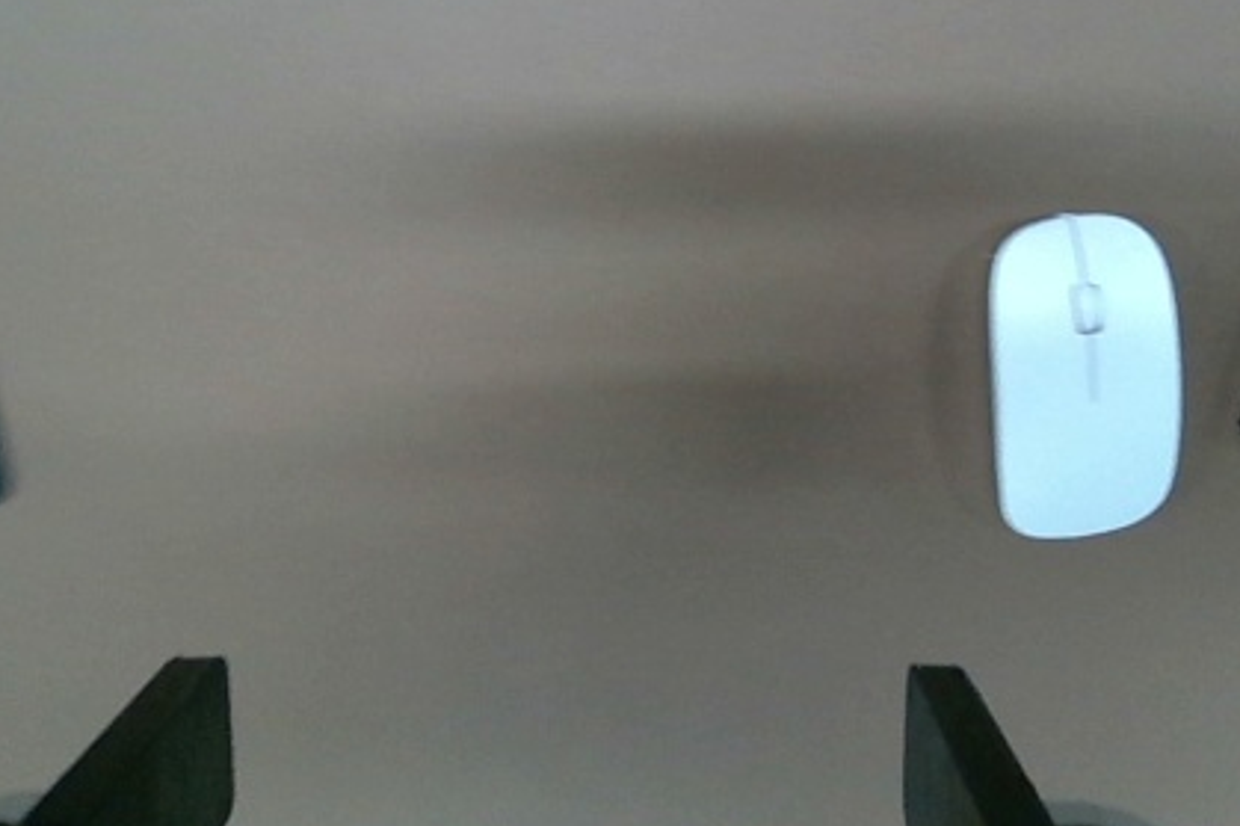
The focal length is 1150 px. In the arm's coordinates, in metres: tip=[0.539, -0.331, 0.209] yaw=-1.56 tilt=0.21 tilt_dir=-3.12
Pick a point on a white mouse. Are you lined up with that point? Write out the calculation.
White mouse: pixel (1084, 315)
Spot straight below the gripper: (608, 246)
Offset right in the picture ≈ 0.151 m
Offset up in the picture ≈ -0.020 m
Picture right, in the arm's axes = (cos(yaw), sin(yaw)) = (cos(-1.56), sin(-1.56)) = (0.011, -1.000)
Picture up, in the arm's axes = (-sin(yaw), cos(yaw)) = (1.000, 0.011)
Move = offset right · picture right + offset up · picture up = 0.151 · (0.011, -1.000) + (-0.020) · (1.000, 0.011) = (-0.018, -0.151) m
Target = tip + move = (0.539, -0.331) + (-0.018, -0.151) = (0.521, -0.482) m
Distance to move = √((-0.018)² + (-0.151)²) = 0.152 m
Lined up (within 0.02 m)? 0.152 ≥ 0.02, so no
